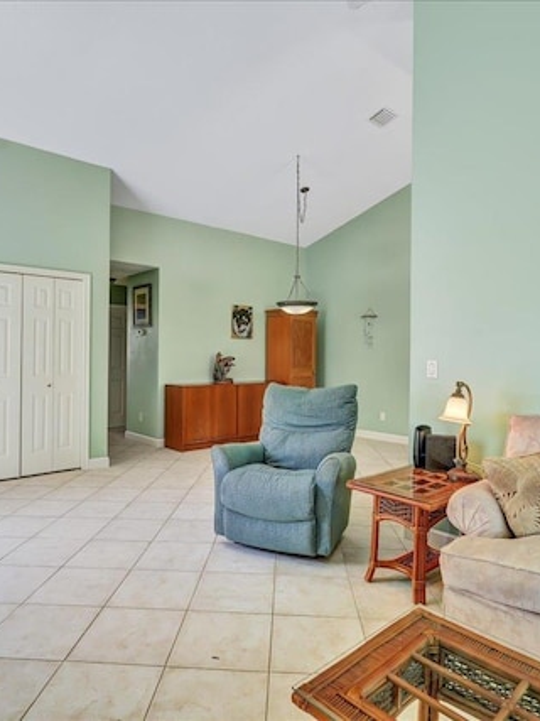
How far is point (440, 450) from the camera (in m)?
2.824
